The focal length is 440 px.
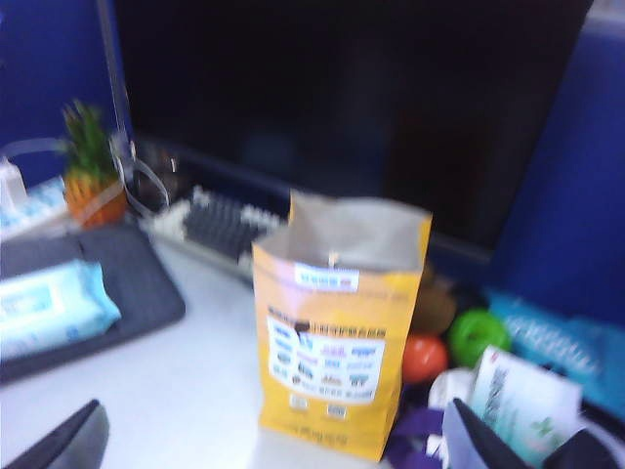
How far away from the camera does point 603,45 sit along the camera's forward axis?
50.9cm

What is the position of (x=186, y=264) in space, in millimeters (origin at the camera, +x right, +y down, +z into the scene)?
(-233, 55, 785)

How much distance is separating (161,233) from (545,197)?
0.630 metres

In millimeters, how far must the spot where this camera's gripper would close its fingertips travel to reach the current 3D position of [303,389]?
381

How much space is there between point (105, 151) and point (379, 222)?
549 millimetres

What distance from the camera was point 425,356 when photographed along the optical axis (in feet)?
1.875

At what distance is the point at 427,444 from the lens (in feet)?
1.584

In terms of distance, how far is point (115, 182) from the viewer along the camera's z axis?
0.791 metres

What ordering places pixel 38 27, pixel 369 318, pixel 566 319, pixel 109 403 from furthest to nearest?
pixel 38 27 → pixel 566 319 → pixel 109 403 → pixel 369 318

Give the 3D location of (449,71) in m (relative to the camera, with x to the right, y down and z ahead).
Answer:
(0.144, -0.176, 0.487)

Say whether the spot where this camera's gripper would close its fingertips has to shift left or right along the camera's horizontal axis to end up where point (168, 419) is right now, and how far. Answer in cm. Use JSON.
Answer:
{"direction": "left", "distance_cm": 17.2}

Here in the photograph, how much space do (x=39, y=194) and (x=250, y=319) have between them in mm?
505

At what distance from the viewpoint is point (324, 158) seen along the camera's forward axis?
61.7 centimetres

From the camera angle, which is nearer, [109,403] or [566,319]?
[109,403]

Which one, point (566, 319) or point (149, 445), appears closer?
point (149, 445)

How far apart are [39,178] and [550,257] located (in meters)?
0.924

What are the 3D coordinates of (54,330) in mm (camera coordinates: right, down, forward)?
(-332, 123, 562)

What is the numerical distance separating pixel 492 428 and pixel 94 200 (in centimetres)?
70.6

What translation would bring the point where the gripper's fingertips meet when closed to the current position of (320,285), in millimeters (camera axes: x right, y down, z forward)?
(11, 7, 277)

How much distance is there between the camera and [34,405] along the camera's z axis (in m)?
0.536

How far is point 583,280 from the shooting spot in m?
0.651

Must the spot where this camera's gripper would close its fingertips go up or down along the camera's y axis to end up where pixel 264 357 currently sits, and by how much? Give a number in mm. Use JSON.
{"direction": "down", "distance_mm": 92}

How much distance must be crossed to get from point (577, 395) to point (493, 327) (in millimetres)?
114

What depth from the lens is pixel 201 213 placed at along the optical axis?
0.836 metres

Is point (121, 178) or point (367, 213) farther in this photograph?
point (121, 178)

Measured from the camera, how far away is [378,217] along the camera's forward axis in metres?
0.456

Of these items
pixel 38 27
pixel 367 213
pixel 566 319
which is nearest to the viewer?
pixel 367 213
